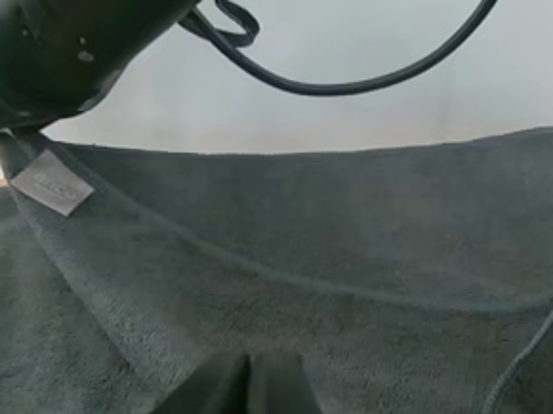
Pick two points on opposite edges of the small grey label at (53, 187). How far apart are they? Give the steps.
Real span ~ 3.2 cm
Opposite edges: (28, 166), (76, 207)
Span in pixels = sqrt((76 - 28)**2 + (207 - 166)**2) = 63 px
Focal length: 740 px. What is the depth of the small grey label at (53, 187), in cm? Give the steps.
Depth = focal length * real span / span in pixels = 740 * 3.2 / 63 = 37.6 cm
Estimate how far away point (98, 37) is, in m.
0.270
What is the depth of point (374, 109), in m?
0.482
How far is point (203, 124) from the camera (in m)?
0.485
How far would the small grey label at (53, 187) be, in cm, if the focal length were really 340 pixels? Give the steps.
Depth = focal length * real span / span in pixels = 340 * 3.2 / 63 = 17.3 cm
